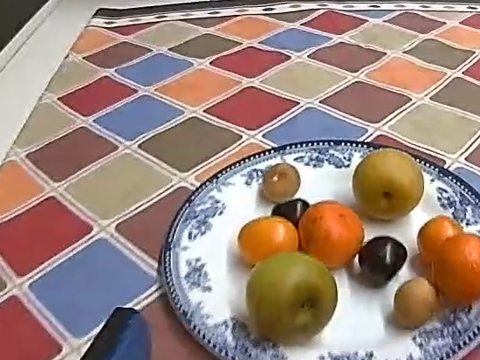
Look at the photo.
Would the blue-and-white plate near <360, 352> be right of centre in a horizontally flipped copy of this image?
no

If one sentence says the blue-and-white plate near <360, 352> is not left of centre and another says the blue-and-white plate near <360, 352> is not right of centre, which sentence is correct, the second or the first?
the first

